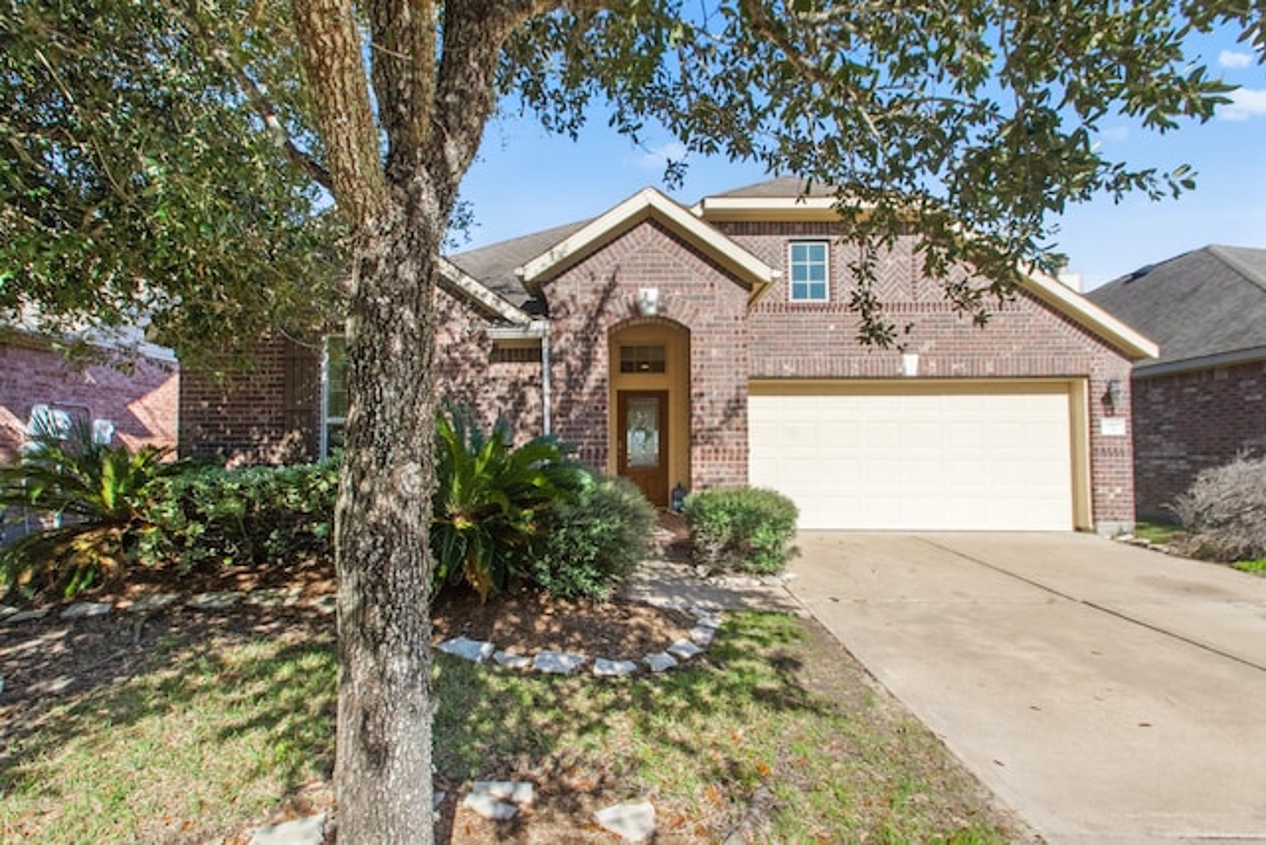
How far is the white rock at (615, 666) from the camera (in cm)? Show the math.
Edge pixels: (592, 667), (638, 668)
True size ≈ 31.0 cm
Apparent size = √((638 − 592)² + (668 − 667)²) = 46 px
Focal length ≈ 620 px
Distance = focal length × true size / apparent size = 620 × 31.0 / 46 = 417.8 cm
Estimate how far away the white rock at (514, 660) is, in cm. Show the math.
Edge pixels: (492, 657), (530, 665)
True size ≈ 26.6 cm
Apparent size = √((530 − 492)² + (665 − 657)²) = 39 px
Distance = focal length × true size / apparent size = 620 × 26.6 / 39 = 422.9 cm
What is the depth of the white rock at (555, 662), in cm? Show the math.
Edge pixels: (533, 659), (584, 663)
True size ≈ 34.1 cm
Apparent size = √((584 − 533)² + (663 − 659)²) = 51 px
Distance = focal length × true size / apparent size = 620 × 34.1 / 51 = 414.5 cm
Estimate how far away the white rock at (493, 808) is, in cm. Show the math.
Edge pixels: (464, 798), (514, 816)
True size ≈ 23.5 cm
Apparent size = √((514 − 464)² + (816 − 798)²) = 53 px
Distance = focal length × true size / apparent size = 620 × 23.5 / 53 = 274.9 cm
